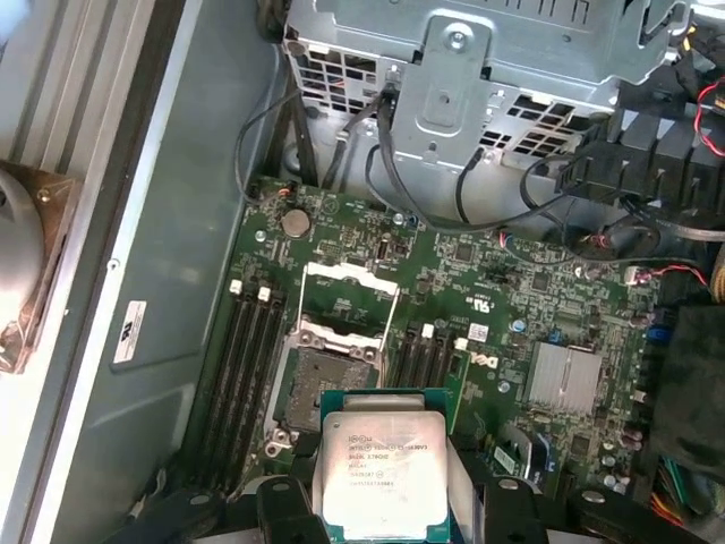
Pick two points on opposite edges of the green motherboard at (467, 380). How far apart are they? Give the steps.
Physical size ≈ 30.3 cm
Edges: (213, 327), (631, 414)
Apparent size = √((631 − 213)² + (414 − 327)²) = 427 px
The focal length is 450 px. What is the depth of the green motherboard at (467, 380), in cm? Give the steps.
Depth = focal length × physical size / apparent size = 450 × 30.3 / 427 = 31.9 cm
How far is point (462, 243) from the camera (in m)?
0.325
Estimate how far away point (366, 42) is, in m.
0.254
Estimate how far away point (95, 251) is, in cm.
17.7
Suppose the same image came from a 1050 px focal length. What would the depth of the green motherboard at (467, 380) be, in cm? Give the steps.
Depth = focal length × physical size / apparent size = 1050 × 30.3 / 427 = 74.5 cm
